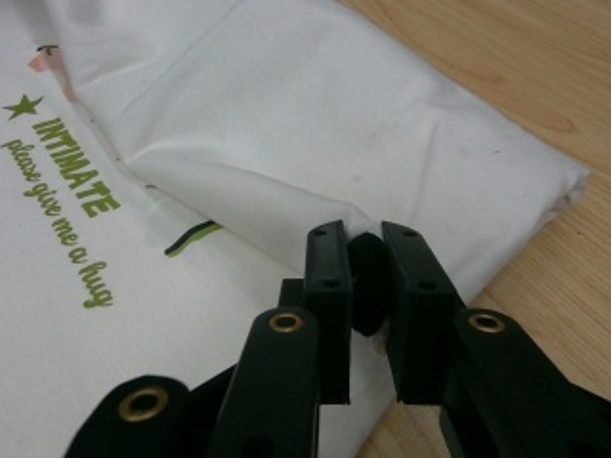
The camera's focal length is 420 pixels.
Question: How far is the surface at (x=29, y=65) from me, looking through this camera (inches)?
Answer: Roughly 8.5 inches

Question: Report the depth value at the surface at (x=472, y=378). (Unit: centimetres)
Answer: Roughly 6.1 centimetres

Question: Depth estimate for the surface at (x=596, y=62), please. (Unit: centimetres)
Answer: Roughly 21.0 centimetres

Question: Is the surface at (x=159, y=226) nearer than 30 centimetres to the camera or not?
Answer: Yep

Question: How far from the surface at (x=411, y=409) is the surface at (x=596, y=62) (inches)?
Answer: Roughly 8.4 inches

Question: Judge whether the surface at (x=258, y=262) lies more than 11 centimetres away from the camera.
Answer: Yep

